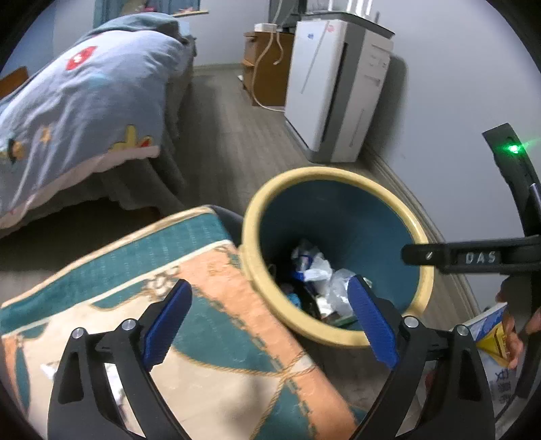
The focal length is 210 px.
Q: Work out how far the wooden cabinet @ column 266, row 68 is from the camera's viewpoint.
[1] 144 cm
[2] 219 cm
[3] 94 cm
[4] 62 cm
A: [3] 94 cm
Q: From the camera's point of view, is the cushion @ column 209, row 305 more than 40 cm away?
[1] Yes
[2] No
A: [2] No
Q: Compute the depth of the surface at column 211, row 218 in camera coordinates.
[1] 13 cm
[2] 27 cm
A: [2] 27 cm
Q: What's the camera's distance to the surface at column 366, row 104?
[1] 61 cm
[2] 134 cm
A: [1] 61 cm
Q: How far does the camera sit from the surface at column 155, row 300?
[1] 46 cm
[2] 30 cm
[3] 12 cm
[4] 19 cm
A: [4] 19 cm
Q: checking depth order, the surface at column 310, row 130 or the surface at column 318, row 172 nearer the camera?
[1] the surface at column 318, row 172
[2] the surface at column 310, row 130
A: [1] the surface at column 318, row 172
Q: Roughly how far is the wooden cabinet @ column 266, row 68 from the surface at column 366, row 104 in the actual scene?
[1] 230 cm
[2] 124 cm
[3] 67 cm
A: [3] 67 cm
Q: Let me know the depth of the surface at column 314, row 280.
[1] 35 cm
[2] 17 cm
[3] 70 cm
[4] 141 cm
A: [1] 35 cm
